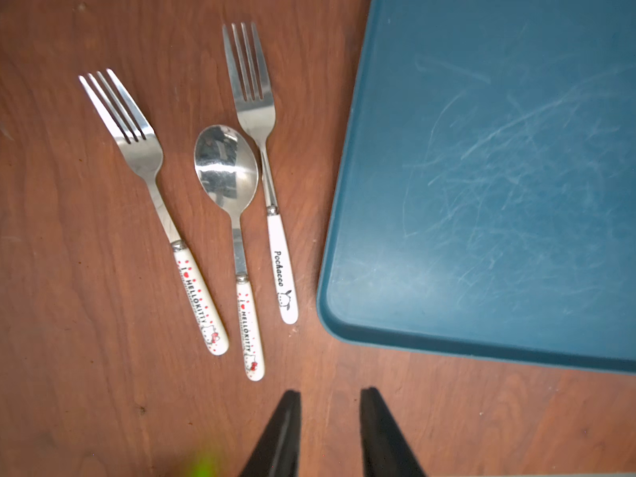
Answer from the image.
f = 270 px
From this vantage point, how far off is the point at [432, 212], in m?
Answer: 0.184
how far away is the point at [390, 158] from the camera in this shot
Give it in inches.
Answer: 6.8
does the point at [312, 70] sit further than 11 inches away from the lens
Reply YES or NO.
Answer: NO.
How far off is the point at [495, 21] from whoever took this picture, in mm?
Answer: 150
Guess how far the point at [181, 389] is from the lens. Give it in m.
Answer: 0.227
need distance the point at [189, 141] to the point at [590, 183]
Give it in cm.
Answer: 27.9
